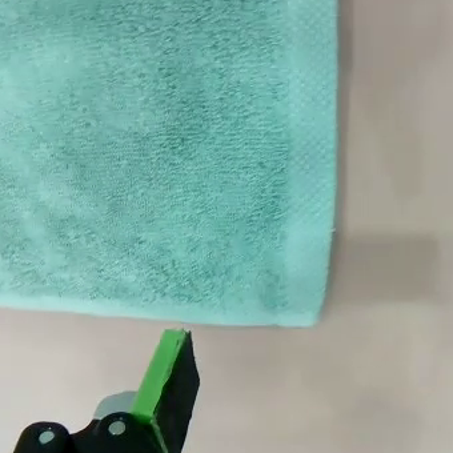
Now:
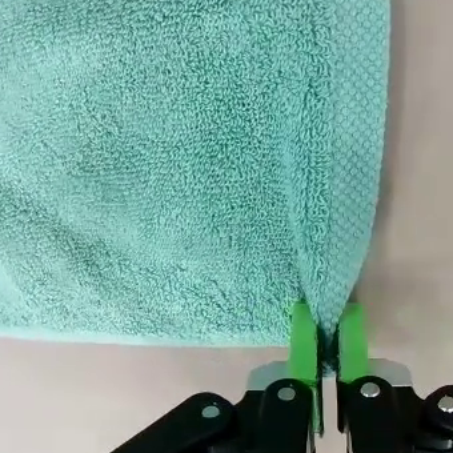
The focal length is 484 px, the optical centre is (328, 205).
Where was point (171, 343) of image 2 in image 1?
[122, 311]
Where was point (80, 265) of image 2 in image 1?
[53, 235]
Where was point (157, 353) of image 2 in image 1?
[115, 320]
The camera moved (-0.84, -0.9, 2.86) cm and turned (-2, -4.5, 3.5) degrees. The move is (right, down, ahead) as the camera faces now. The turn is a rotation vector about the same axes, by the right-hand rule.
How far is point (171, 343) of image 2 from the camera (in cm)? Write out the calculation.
Match in image 1: (122, 311)
Lens distortion: too large to triangulate
Depth by eye ≈ 16.9 cm
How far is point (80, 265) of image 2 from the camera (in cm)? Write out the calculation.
Match in image 1: (53, 235)
Lens distortion: too large to triangulate
Depth by eye ≈ 16.0 cm
